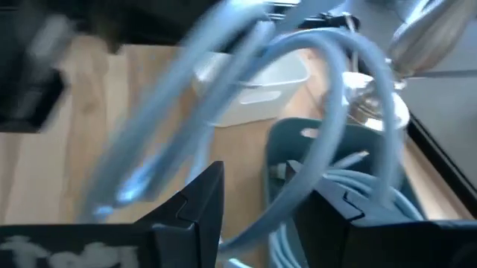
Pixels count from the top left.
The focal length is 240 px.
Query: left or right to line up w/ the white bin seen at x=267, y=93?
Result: right
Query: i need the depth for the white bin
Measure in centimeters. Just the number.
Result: 29.5
